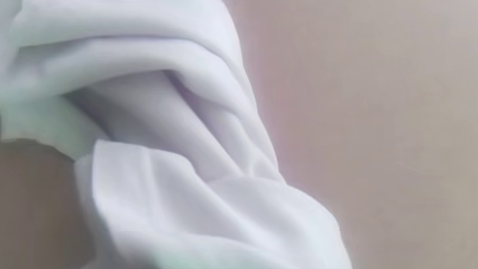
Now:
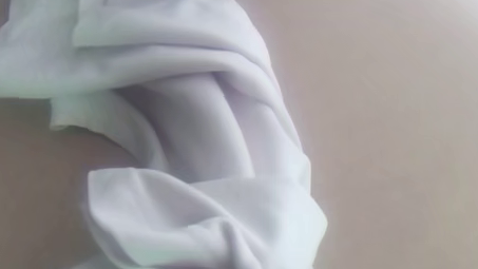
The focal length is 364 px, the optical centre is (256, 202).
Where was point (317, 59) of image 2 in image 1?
[301, 33]
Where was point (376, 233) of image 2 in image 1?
[375, 251]
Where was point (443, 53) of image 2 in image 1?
[455, 19]
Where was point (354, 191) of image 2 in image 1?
[348, 200]
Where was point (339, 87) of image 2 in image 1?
[329, 66]
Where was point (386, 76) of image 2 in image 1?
[387, 50]
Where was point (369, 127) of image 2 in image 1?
[367, 116]
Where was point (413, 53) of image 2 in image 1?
[419, 20]
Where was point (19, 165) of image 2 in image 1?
out of view
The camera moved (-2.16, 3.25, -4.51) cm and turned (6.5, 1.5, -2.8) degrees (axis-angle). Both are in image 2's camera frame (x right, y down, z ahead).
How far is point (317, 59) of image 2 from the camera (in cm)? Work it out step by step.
In image 1: (301, 33)
Lens distortion: too large to triangulate
Estimated depth ≈ 28.5 cm
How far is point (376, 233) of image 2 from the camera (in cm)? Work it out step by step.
In image 1: (375, 251)
Lens distortion: too large to triangulate
Estimated depth ≈ 24.2 cm
